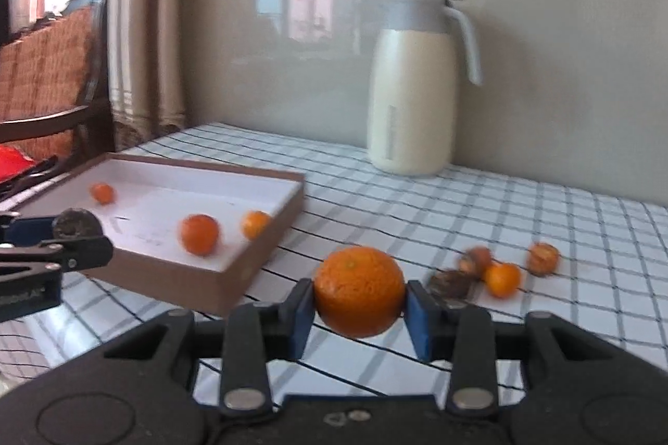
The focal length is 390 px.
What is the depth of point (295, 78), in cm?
73.9
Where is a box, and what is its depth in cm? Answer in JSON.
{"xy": [156, 191], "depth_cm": 48.7}
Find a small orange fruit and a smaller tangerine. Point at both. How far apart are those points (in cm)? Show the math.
Small orange fruit: pixel (197, 229), depth: about 34.8 cm
Smaller tangerine: pixel (504, 278), depth: about 31.1 cm
Difference across the image: about 28.1 cm
Depth difference = 34.8 - 31.1 = 3.7 cm
Straight-line distance = sqrt(difference across the image^2 + depth difference^2) = sqrt(28.1^2 + 3.7^2) = 28.3 cm
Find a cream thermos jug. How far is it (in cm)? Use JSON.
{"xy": [411, 123], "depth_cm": 54.4}
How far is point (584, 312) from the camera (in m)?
0.30
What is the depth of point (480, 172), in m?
0.61
